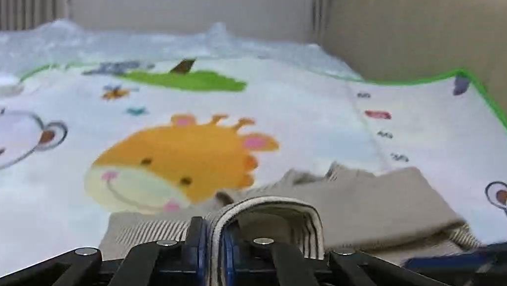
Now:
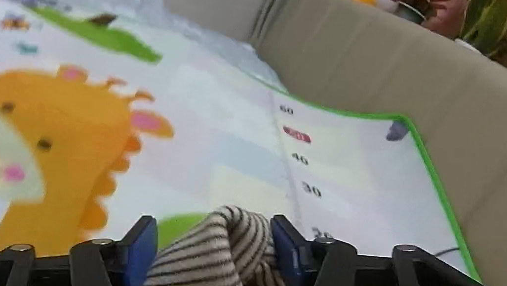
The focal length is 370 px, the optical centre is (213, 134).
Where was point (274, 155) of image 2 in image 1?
[363, 138]
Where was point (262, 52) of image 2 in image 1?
[328, 47]
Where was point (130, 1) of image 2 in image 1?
[197, 39]
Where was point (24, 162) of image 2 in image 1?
[176, 198]
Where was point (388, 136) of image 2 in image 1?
[454, 92]
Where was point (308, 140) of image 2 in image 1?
[388, 117]
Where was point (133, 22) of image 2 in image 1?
[209, 59]
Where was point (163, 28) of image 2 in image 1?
[236, 56]
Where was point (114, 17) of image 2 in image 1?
[192, 60]
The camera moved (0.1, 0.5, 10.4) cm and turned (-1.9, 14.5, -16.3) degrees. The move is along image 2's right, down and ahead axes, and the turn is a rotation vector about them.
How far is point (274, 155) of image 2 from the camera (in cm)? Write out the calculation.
Match in image 1: (363, 138)
Lens distortion: too large to triangulate
Depth by eye: about 53.3 cm
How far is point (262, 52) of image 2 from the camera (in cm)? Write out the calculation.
Match in image 1: (328, 47)
Lens distortion: too large to triangulate
Depth by eye: about 135.3 cm
